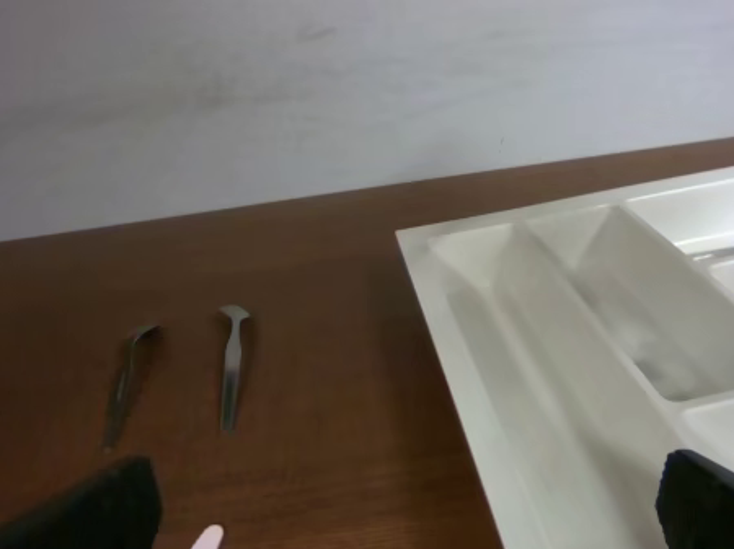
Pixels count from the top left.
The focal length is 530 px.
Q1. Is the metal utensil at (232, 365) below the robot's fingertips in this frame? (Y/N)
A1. N

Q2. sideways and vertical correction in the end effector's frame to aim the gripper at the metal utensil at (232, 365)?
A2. left 12.8 centimeters and down 13.8 centimeters

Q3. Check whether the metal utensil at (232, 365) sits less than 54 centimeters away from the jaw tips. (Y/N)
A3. Y

